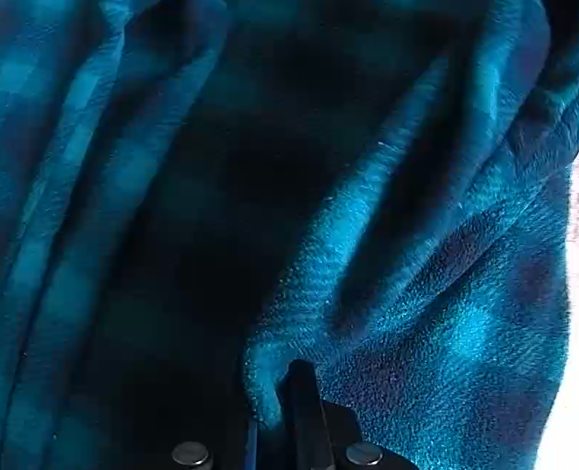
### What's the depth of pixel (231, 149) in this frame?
approximately 158 mm

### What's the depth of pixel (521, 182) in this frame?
approximately 146 mm

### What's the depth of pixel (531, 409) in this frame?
approximately 134 mm

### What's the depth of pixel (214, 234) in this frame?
approximately 149 mm

